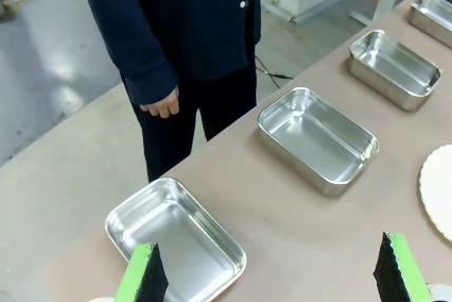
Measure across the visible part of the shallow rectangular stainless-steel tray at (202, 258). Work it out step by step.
Physical size ≈ 19.3 cm
Edge pixels: (135, 193), (217, 295)
Apparent size = √((217 − 135)² + (295 − 193)²) = 131 px
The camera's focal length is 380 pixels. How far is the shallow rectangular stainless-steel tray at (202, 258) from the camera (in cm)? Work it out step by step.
Distance = focal length × physical size ÷ apparent size = 380 × 19.3 ÷ 131 = 56.0 cm
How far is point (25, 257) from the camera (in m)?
1.427
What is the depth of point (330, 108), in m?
0.674
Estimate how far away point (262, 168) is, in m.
0.655
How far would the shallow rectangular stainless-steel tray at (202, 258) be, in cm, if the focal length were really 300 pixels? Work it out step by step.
Distance = focal length × physical size ÷ apparent size = 300 × 19.3 ÷ 131 = 44.2 cm
